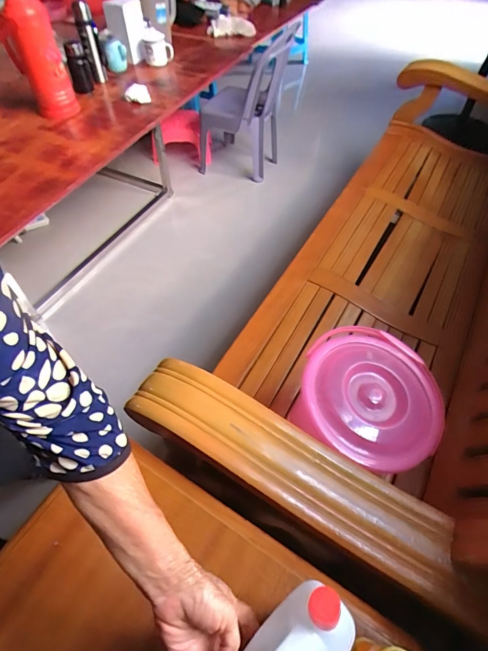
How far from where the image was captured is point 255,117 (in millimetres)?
1728

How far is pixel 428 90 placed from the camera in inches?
59.75

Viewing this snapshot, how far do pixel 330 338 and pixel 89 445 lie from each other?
1.671 ft

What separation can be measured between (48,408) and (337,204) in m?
1.281

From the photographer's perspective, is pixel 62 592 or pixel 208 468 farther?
pixel 208 468

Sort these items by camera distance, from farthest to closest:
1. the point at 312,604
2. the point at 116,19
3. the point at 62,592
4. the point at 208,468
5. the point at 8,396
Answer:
the point at 116,19 → the point at 208,468 → the point at 62,592 → the point at 312,604 → the point at 8,396

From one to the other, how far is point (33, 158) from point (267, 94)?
1.234 metres

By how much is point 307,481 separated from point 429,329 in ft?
2.168

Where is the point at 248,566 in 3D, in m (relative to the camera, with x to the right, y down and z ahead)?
(0.007, 0.346, 0.544)

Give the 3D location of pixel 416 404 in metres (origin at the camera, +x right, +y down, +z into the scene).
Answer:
(0.309, 0.142, 0.676)

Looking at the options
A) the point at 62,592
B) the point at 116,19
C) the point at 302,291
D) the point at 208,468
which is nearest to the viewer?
the point at 62,592

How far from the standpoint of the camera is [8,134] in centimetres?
126.0

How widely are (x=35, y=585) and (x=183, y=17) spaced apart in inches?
95.11

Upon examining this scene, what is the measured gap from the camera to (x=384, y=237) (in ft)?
4.070

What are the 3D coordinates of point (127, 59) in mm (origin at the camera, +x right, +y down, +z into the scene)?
(-493, -1130, 1561)

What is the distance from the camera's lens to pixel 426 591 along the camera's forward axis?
1.684ft

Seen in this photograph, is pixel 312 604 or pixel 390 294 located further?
pixel 390 294

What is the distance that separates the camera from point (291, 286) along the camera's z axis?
112.6cm

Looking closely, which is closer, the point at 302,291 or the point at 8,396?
the point at 8,396

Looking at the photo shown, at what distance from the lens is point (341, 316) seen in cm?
108.3

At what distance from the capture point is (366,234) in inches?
48.32

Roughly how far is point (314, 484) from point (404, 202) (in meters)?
1.122

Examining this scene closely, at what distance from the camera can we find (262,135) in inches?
70.71
